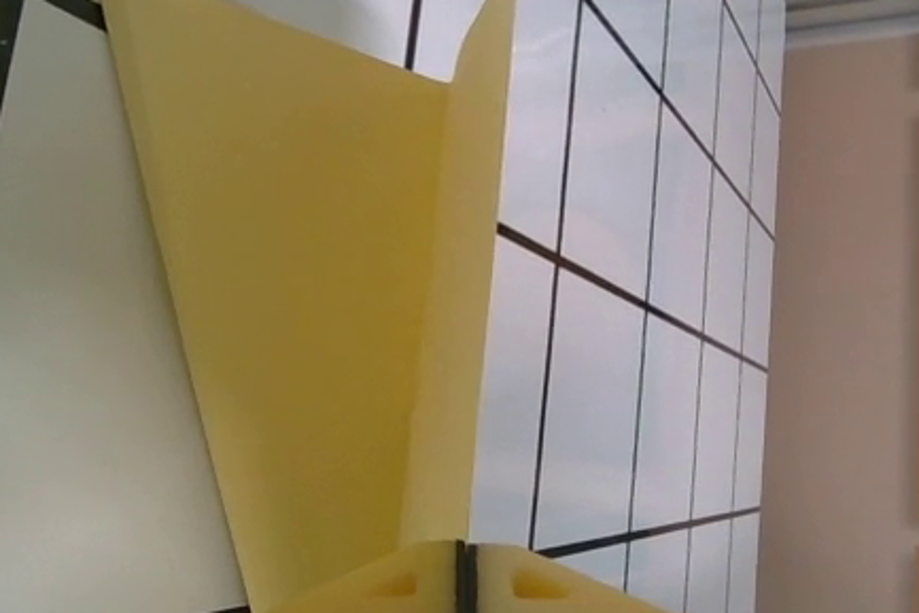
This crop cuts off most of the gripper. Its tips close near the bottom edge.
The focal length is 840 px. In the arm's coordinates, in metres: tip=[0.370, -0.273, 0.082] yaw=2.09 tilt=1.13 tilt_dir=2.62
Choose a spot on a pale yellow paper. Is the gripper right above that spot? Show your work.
Pale yellow paper: pixel (319, 179)
Where the gripper would land: (55, 505)
Error right in the image: about 0.050 m
Error up in the image: about 0.055 m
Image right, in the arm's axes = (cos(yaw), sin(yaw)) = (cos(2.09), sin(2.09)) = (-0.496, 0.868)
Image up, in the arm's axes = (-sin(yaw), cos(yaw)) = (-0.868, -0.496)
Move = error right * image right + error up * image up = 0.050 * (-0.496, 0.868) + 0.055 * (-0.868, -0.496) = (-0.073, 0.016) m
Target = tip + move = (0.370, -0.273) + (-0.073, 0.016) = (0.297, -0.257) m
Distance to move = sqrt((-0.073)^2 + 0.016^2) = 0.075 m
Lined up (within 0.02 m)? 0.075 >= 0.02, so no
